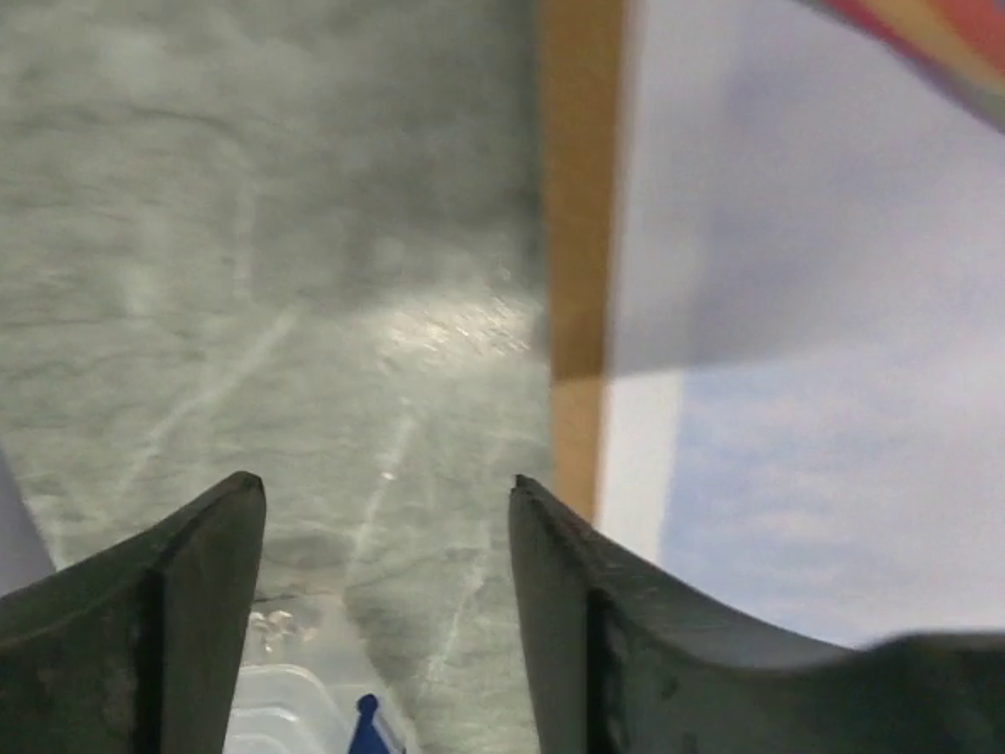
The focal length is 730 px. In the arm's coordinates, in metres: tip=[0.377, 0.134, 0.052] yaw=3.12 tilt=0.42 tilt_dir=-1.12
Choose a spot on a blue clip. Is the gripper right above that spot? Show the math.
Blue clip: pixel (377, 751)
Where the gripper would land: (422, 391)
Offset right in the picture ≈ -0.007 m
Offset up in the picture ≈ -0.106 m
Picture right, in the arm's axes = (cos(yaw), sin(yaw)) = (cos(3.12), sin(3.12)) = (-1.000, 0.022)
Picture up, in the arm's axes = (-sin(yaw), cos(yaw)) = (-0.022, -1.000)
Move = offset right · picture right + offset up · picture up = -0.007 · (-1.000, 0.022) + (-0.106) · (-0.022, -1.000) = (0.009, 0.106) m
Goal = tip + move = (0.377, 0.134) + (0.009, 0.106) = (0.386, 0.240) m
Distance to move = √(0.009² + 0.106²) = 0.106 m
Lined up (within 0.02 m)? 0.106 ≥ 0.02, so no
